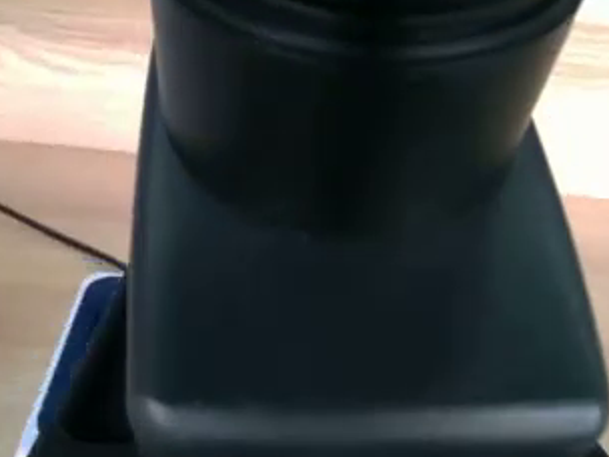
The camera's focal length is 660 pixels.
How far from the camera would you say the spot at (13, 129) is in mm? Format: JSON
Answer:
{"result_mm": 566}
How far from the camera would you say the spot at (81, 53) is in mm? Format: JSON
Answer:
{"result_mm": 531}
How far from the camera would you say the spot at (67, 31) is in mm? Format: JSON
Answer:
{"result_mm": 521}
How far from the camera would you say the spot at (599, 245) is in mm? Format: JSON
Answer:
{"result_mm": 517}
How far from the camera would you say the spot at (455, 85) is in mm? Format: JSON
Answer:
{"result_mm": 52}
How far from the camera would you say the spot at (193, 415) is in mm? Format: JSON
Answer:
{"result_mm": 52}
